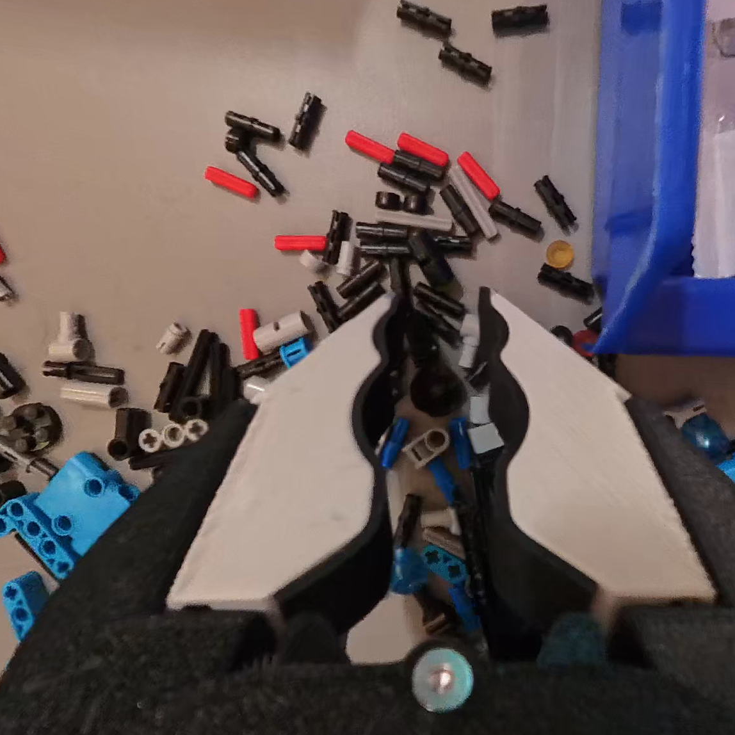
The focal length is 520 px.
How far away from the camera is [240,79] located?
0.542 feet

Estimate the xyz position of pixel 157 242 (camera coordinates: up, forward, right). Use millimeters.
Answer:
(40, 176, -64)

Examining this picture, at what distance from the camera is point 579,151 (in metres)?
0.143

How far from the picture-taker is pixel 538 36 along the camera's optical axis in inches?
5.62

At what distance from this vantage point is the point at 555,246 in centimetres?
14.5

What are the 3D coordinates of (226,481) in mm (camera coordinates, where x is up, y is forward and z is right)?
(-17, 84, -20)

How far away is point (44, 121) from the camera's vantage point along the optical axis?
18.1cm

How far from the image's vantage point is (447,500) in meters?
0.158

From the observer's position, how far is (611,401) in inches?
3.45

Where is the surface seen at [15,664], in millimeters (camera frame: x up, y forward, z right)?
(-33, 65, -37)

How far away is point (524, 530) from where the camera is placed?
2.71 inches

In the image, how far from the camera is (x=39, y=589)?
0.194 metres

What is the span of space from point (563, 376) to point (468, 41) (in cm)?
11.2

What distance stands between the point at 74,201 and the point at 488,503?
0.533ft
